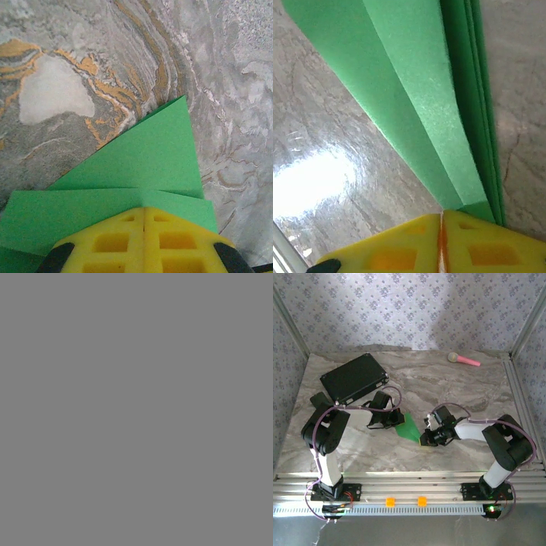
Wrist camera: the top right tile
**How far the fingers are from the paper at (394,66)? I need it in inches. Just the number.**
2.0

